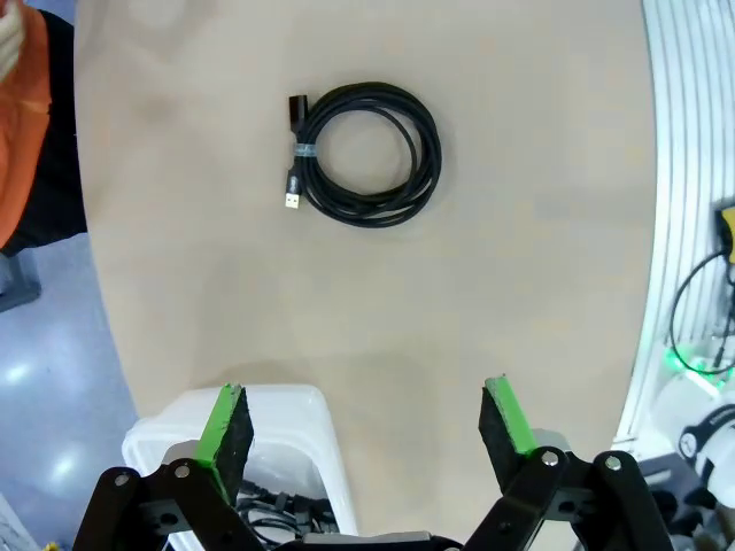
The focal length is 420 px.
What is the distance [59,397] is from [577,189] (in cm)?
222.7

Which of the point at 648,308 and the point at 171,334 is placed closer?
the point at 171,334

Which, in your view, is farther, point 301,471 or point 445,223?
point 301,471

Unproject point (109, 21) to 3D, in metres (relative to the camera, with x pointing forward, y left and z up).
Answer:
(0.315, 0.271, 0.277)

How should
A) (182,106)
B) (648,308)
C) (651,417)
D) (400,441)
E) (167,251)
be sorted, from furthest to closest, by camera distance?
(651,417)
(648,308)
(400,441)
(167,251)
(182,106)

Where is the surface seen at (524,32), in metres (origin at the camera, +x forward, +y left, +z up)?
(0.308, -0.141, 0.225)

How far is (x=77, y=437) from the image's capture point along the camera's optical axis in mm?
1682

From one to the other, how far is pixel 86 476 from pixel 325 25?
247.9 cm

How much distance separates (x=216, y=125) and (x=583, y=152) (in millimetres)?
341

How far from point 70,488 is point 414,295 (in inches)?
103.14

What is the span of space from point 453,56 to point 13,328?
2214 millimetres

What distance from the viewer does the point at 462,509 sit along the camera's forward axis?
47.5cm

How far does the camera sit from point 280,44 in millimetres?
324

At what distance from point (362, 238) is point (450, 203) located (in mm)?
85

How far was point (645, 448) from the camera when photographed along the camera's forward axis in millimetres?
599

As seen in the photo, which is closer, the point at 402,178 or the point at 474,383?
the point at 402,178

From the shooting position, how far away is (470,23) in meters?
0.309

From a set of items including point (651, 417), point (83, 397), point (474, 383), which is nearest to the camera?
point (474, 383)

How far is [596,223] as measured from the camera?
1.170ft

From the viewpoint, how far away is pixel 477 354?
404 millimetres

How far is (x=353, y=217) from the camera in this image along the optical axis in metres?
0.351

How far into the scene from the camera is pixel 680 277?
51.2cm

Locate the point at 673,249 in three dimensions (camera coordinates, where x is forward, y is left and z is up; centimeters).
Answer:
(50.0, -45.6, 5.1)
